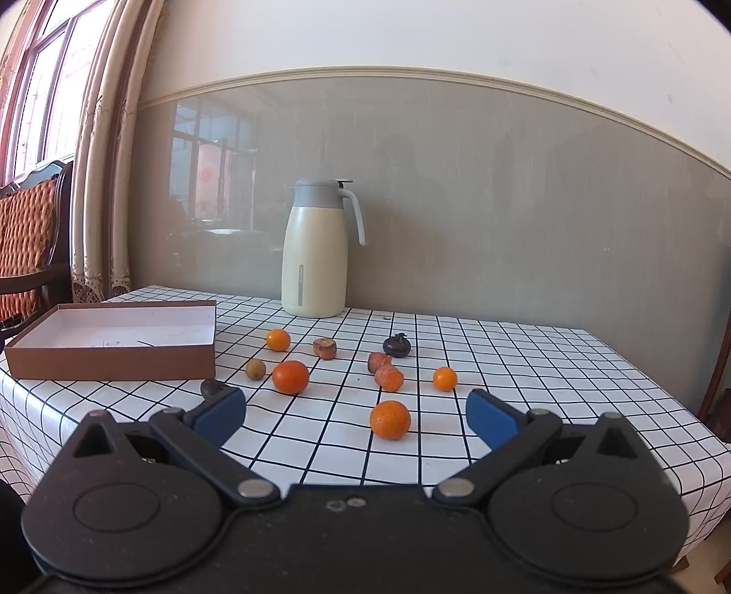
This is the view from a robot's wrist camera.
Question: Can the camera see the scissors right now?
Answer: No

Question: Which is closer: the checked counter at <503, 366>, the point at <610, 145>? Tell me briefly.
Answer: It's the checked counter at <503, 366>.

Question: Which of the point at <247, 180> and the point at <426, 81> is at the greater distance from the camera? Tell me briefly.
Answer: the point at <247, 180>

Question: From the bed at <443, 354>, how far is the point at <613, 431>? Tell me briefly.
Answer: I can't spot any bed.

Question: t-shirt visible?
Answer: No

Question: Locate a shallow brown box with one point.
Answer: <114, 361>

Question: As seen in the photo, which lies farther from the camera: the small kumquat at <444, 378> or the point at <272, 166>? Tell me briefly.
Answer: That would be the point at <272, 166>.

